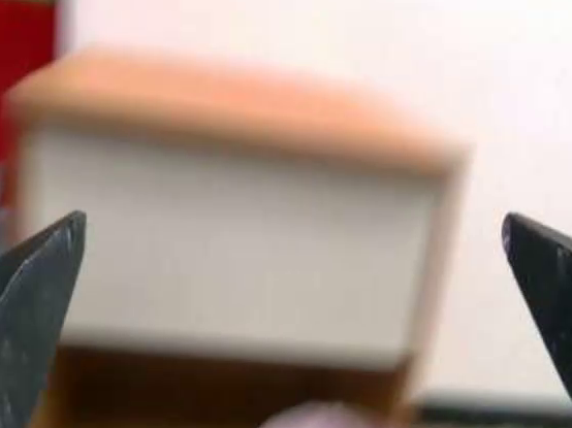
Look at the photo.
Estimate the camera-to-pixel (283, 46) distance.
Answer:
Approximately 75.4 centimeters
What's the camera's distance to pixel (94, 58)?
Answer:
Approximately 63.3 centimeters
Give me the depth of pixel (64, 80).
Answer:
Approximately 42.8 centimeters
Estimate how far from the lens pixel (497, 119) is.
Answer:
Approximately 84.5 centimeters
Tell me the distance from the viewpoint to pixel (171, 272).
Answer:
Approximately 43.9 centimeters
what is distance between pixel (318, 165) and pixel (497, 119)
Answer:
Approximately 51.8 centimeters
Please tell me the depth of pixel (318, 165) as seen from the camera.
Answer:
Approximately 44.0 centimeters
